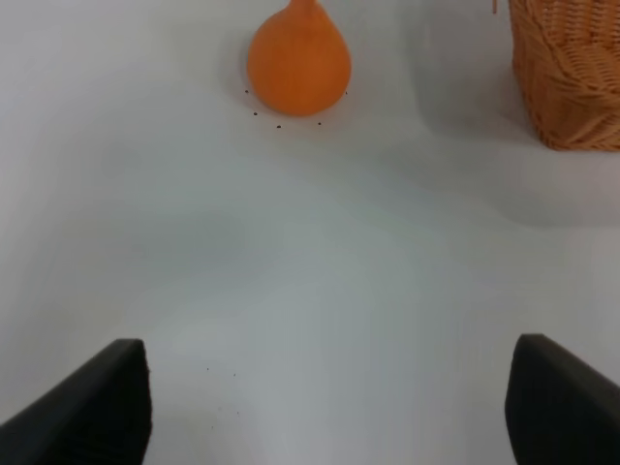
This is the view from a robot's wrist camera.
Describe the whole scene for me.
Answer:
A rounded orange object with a narrow top sits on a pale, smooth surface near the top of the view, with part of a brown woven basket in the upper right corner. Two dark gripper fingers reach in from the bottom corners, with nothing between them. A few tiny dark specks are scattered on the surface.
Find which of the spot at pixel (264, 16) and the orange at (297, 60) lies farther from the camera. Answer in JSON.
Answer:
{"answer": "spot at pixel (264, 16)"}
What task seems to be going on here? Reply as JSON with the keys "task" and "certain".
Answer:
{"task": "possibly picking up an item from the table and putting it in the basket", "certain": false}
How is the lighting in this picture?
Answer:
The lighting is soft and fairly even, with faint shadows and a dull sheen on the pale surface.
